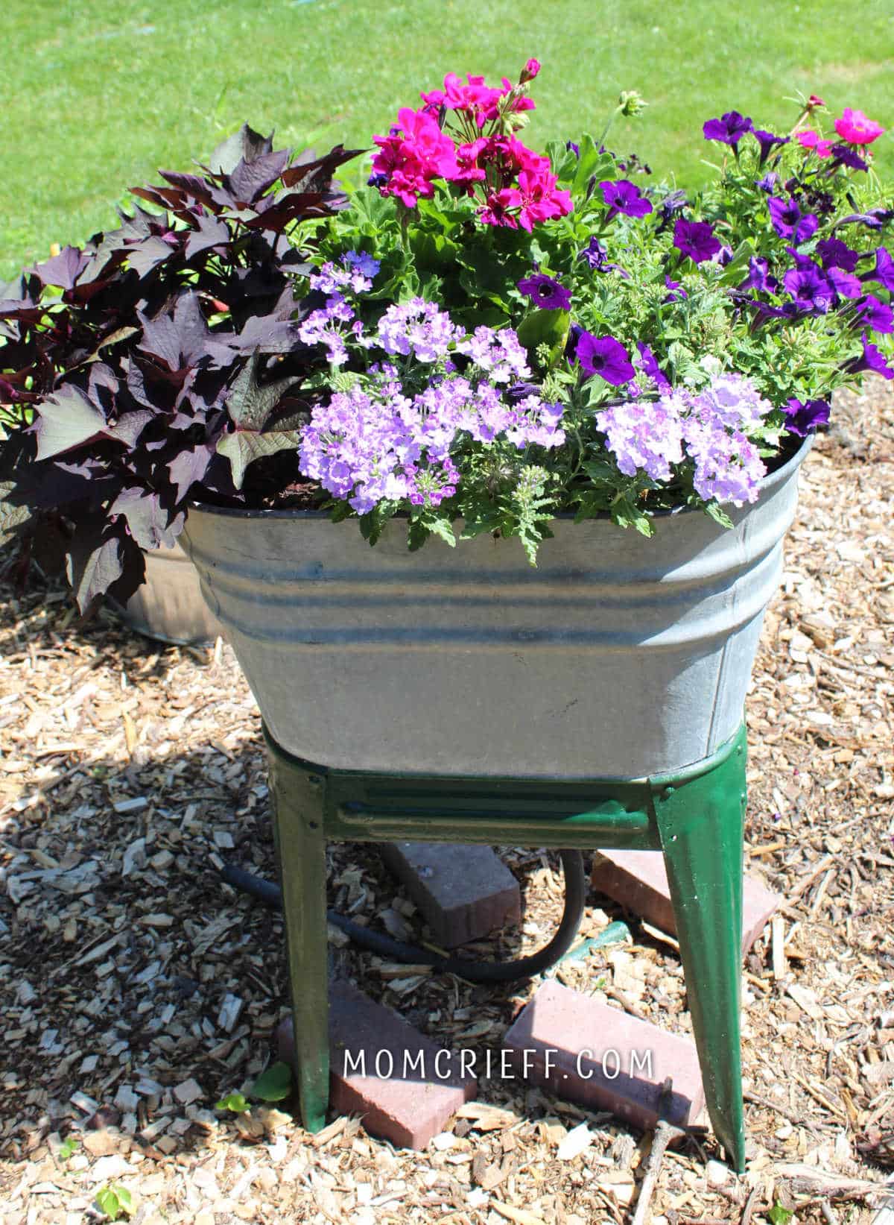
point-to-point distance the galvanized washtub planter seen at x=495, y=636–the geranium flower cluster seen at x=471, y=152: 0.4 m.
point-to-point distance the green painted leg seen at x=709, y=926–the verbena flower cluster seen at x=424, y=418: 0.6 m.
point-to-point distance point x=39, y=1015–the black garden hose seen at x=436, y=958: 0.5 m.
